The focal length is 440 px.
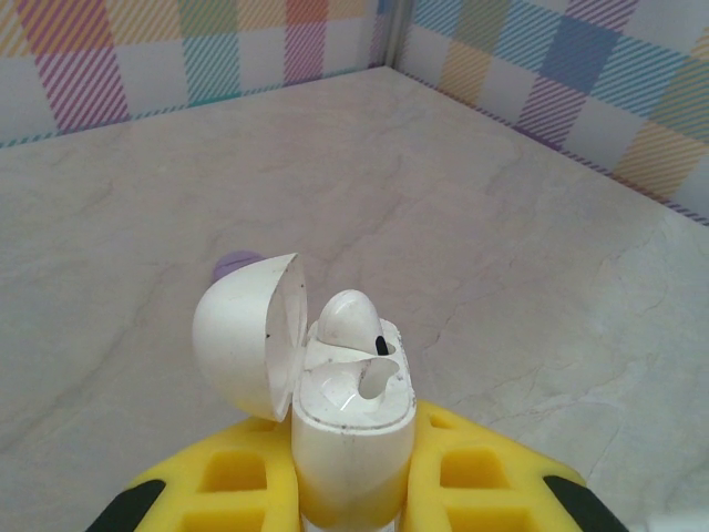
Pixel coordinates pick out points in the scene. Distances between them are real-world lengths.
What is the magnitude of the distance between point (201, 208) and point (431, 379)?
0.28 metres

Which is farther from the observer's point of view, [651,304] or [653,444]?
[651,304]

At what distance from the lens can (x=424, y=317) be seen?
38.1 cm

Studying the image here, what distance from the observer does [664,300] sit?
1.463 feet

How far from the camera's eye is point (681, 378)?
373mm

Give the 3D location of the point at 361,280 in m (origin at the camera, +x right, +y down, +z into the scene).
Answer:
(0.012, 0.012, 0.403)

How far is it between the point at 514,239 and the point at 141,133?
0.46 m

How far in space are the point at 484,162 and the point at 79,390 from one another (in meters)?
0.54

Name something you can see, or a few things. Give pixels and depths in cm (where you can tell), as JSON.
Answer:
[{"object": "lid", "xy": [233, 264]}, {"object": "white charging case", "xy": [350, 443], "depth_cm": 6.0}]

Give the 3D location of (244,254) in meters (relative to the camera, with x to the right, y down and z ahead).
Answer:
(-0.091, -0.011, 0.380)

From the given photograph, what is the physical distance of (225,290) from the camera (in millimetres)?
71

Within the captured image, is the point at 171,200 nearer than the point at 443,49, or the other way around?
the point at 171,200

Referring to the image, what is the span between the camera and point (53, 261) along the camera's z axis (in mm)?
366

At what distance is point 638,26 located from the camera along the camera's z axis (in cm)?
58.5

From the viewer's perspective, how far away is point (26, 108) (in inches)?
19.33

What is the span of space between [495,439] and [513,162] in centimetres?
62.0

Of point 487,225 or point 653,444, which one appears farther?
point 487,225

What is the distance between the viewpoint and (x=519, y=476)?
61mm
